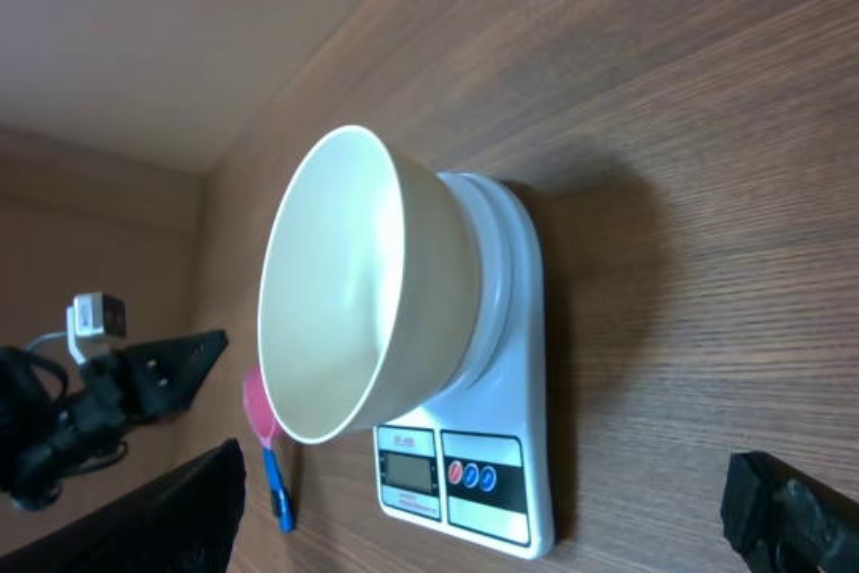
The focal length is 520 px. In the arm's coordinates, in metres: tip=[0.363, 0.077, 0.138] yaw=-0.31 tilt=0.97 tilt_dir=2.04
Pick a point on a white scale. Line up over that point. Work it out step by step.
White scale: pixel (463, 486)
Going straight down, the gripper lands at: (771, 431)
Error right in the image: about -0.161 m
Error up in the image: about -0.039 m
Image right, in the arm's axes = (cos(yaw), sin(yaw)) = (cos(-0.31), sin(-0.31)) = (0.952, -0.305)
Image up, in the arm's axes = (-sin(yaw), cos(yaw)) = (0.305, 0.952)
Move = error right * image right + error up * image up = -0.161 * (0.952, -0.305) + (-0.039) * (0.305, 0.952) = (-0.165, 0.012) m
Goal = tip + move = (0.363, 0.077) + (-0.165, 0.012) = (0.198, 0.089) m
Distance to move = sqrt((-0.165)^2 + 0.012^2) = 0.165 m
Already lined up (within 0.02 m)? 0.165 >= 0.02, so no
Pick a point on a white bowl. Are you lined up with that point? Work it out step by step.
White bowl: pixel (368, 303)
Going straight down, the gripper lands at: (771, 431)
Error right in the image: about -0.234 m
Error up in the image: about 0.071 m
Image right, in the arm's axes = (cos(yaw), sin(yaw)) = (cos(-0.31), sin(-0.31)) = (0.952, -0.305)
Image up, in the arm's axes = (-sin(yaw), cos(yaw)) = (0.305, 0.952)
Move = error right * image right + error up * image up = -0.234 * (0.952, -0.305) + 0.071 * (0.305, 0.952) = (-0.201, 0.139) m
Goal = tip + move = (0.363, 0.077) + (-0.201, 0.139) = (0.162, 0.216) m
Distance to move = sqrt((-0.201)^2 + 0.139^2) = 0.244 m
Lined up (within 0.02 m)? 0.244 >= 0.02, so no
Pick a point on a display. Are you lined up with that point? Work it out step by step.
Display: pixel (408, 470)
Going straight down, the gripper lands at: (771, 431)
Error right in the image: about -0.216 m
Error up in the image: about -0.037 m
Image right, in the arm's axes = (cos(yaw), sin(yaw)) = (cos(-0.31), sin(-0.31)) = (0.952, -0.305)
Image up, in the arm's axes = (-sin(yaw), cos(yaw)) = (0.305, 0.952)
Move = error right * image right + error up * image up = -0.216 * (0.952, -0.305) + (-0.037) * (0.305, 0.952) = (-0.217, 0.031) m
Goal = tip + move = (0.363, 0.077) + (-0.217, 0.031) = (0.146, 0.108) m
Distance to move = sqrt((-0.217)^2 + 0.031^2) = 0.219 m
Lined up (within 0.02 m)? 0.219 >= 0.02, so no
